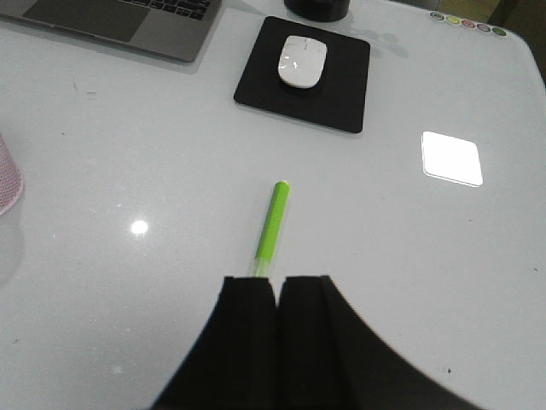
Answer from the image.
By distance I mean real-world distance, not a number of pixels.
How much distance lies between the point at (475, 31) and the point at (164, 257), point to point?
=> It's about 25.7 in.
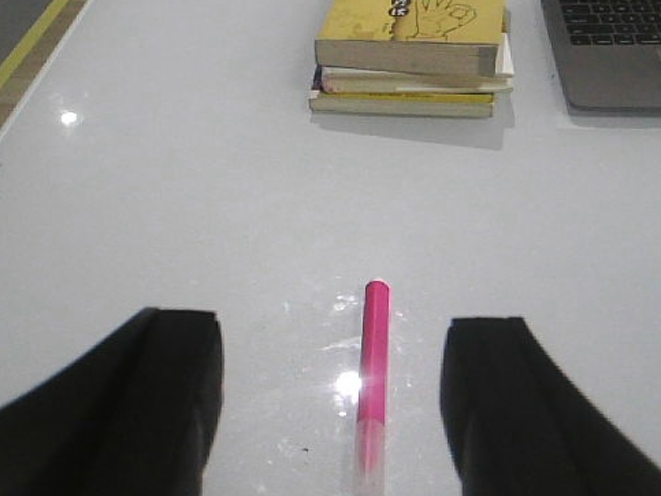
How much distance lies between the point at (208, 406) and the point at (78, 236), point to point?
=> It's about 16.3 in.
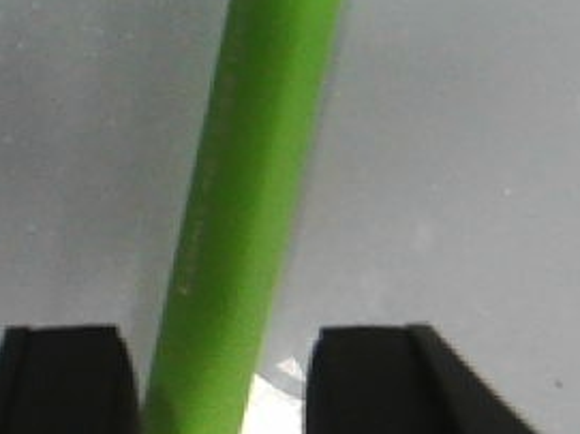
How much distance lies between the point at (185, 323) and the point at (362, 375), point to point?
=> It's about 2.1 in.
